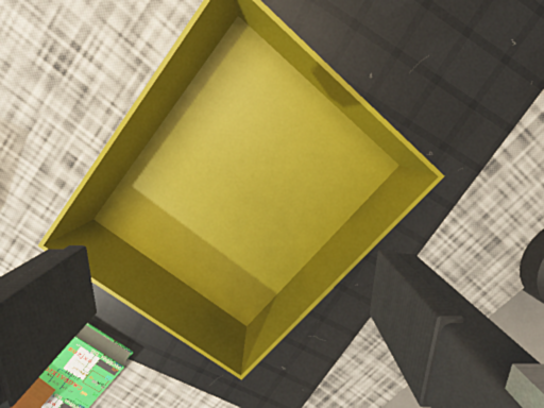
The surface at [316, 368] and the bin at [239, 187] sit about twenty centimetres from each other.
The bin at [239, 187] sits twenty-four centimetres from the camera.
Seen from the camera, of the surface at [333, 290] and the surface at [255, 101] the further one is the surface at [333, 290].
